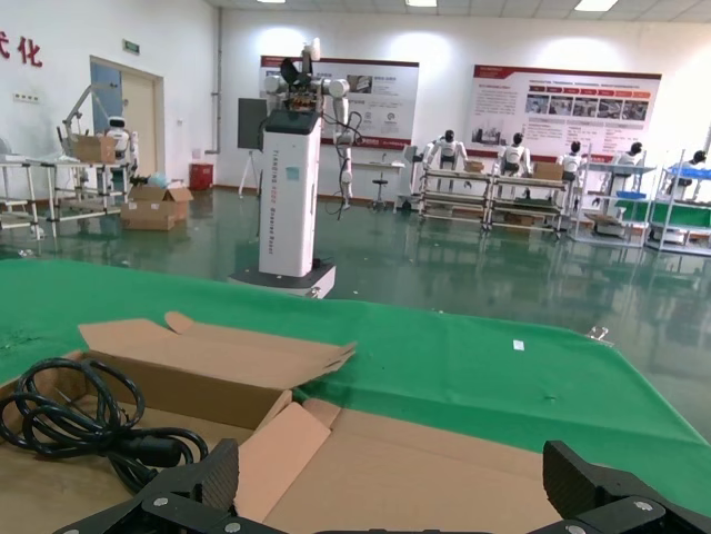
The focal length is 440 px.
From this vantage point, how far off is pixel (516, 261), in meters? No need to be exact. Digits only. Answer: 4.39
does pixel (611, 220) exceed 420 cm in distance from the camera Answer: yes
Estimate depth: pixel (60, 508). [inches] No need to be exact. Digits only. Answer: 13
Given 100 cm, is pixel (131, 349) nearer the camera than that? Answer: yes
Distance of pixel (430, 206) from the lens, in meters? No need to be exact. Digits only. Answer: 6.24
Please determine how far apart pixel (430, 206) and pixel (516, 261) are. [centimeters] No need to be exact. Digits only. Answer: 210
